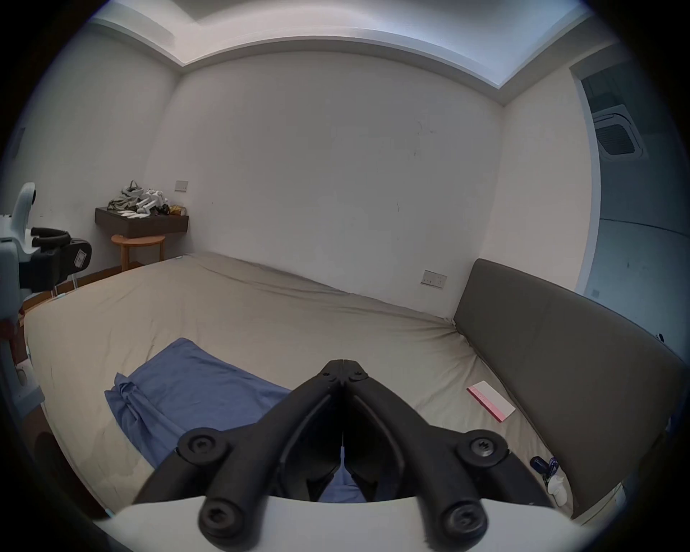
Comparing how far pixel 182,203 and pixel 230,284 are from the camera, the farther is pixel 182,203.
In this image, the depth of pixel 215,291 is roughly 86.9 cm.
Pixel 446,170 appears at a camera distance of 115.0 cm.
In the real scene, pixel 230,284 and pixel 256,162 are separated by 89.4 cm, point to point.
